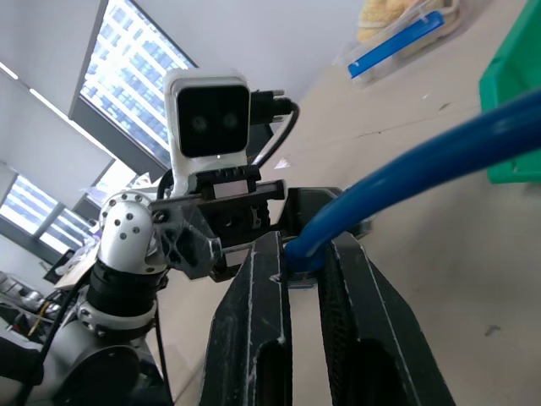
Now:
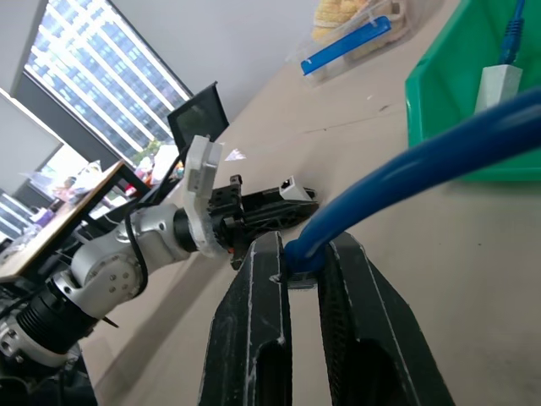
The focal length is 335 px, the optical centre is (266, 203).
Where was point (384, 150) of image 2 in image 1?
hidden
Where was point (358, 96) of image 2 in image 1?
[413, 96]
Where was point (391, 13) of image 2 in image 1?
[443, 7]
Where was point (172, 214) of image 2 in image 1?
moved
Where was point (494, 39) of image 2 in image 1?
out of view
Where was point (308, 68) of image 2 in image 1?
[355, 71]
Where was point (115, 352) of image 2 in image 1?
[188, 358]
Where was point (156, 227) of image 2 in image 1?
moved
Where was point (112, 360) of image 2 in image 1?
[186, 366]
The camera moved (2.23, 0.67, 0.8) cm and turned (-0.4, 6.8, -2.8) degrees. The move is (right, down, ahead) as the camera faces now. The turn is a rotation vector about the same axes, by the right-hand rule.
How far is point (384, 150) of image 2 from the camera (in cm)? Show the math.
Same point in image 1: hidden, so can't triangulate
Estimated depth ≈ 29.7 cm
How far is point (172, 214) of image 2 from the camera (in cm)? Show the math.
Same point in image 1: it moved, so can't triangulate
Estimated depth ≈ 33.0 cm
